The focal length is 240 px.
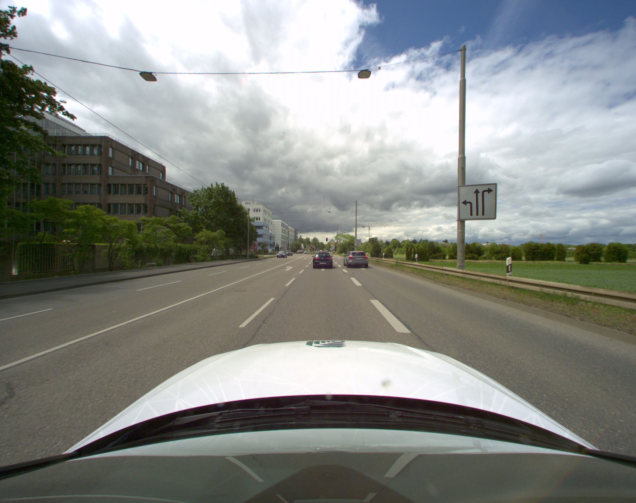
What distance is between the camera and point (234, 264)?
28710 millimetres

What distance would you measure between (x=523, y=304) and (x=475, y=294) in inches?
73.5

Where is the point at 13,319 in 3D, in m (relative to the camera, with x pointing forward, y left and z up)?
(5.66, 7.35, -1.62)

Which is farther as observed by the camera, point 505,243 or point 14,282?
point 505,243

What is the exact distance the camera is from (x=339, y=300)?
24.1 ft

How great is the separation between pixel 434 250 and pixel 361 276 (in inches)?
2581

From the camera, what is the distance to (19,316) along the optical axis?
232 inches

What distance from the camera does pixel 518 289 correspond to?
687cm

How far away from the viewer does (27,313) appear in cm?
612

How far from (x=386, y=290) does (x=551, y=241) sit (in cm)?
8870

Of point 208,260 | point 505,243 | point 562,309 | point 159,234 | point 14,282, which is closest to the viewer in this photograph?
point 562,309

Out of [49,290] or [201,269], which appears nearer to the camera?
[49,290]

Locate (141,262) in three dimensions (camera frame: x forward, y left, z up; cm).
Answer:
(2001, 1523, -104)

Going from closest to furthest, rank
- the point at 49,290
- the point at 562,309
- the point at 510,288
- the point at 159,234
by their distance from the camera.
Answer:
the point at 562,309
the point at 510,288
the point at 49,290
the point at 159,234

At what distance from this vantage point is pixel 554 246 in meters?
69.0

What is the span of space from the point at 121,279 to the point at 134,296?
237 inches

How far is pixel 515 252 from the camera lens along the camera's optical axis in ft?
232

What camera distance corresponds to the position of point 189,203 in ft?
126

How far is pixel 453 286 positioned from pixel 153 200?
142 ft

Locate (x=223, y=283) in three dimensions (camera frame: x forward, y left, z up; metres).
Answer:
(11.54, 4.82, -1.58)

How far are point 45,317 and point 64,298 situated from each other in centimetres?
321

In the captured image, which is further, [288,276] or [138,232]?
[138,232]

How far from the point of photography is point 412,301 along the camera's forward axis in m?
7.02
